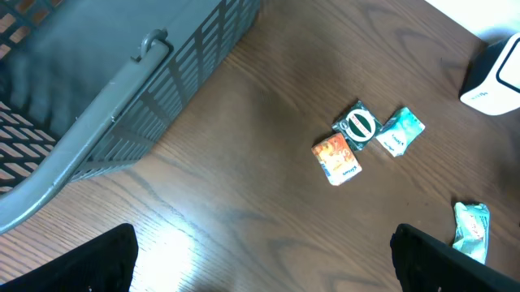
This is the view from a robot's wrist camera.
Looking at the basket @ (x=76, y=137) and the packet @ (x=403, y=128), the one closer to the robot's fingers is the basket.
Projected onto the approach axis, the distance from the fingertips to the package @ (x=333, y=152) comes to 0.310 metres.
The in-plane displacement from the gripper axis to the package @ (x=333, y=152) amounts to 0.116 metres to the right and 0.126 metres down.
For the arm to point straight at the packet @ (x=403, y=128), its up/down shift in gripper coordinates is 0.099 metres down.
